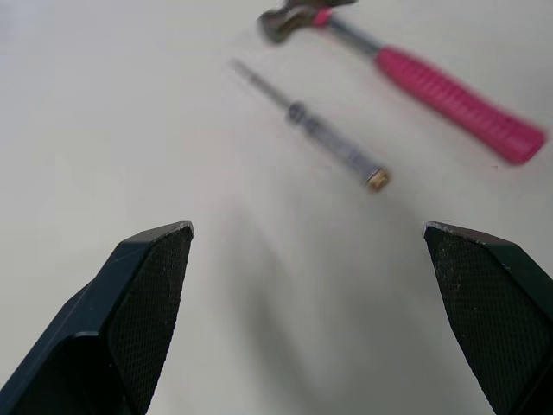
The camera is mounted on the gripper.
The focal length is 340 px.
The spot at pixel 321,15 is how far from the spot at pixel 352,129?
A: 4.0 centimetres
B: 6.0 centimetres
C: 8.9 centimetres
D: 2.7 centimetres
Answer:
C: 8.9 centimetres
In three-dimensional space, how far apart are the spot at pixel 327,367 and the spot at pixel 377,199?
A: 4.7 centimetres
B: 8.1 centimetres
C: 24.5 centimetres
D: 14.1 centimetres
Answer:
B: 8.1 centimetres
Distance of the spot at pixel 282,399 from the lens?
A: 13.1 centimetres
B: 62.2 centimetres
C: 28.5 centimetres
Answer:
A: 13.1 centimetres
What depth does the camera see the spot at pixel 327,367 at?
A: 13.5 centimetres
B: 6.5 centimetres
Answer:
A: 13.5 centimetres
So how far away from us is the spot at pixel 377,199 in this picture?
A: 16.8 centimetres
B: 10.3 centimetres
Answer:
A: 16.8 centimetres
If I'm looking through this camera, how far away is the spot at pixel 321,15?
A: 14.8 centimetres
B: 22.0 centimetres
C: 32.7 centimetres
D: 10.0 centimetres
Answer:
B: 22.0 centimetres
Quick check: how far is the spot at pixel 352,30 from the spot at pixel 282,399?
A: 11.5 centimetres
B: 20.9 centimetres
Answer:
B: 20.9 centimetres
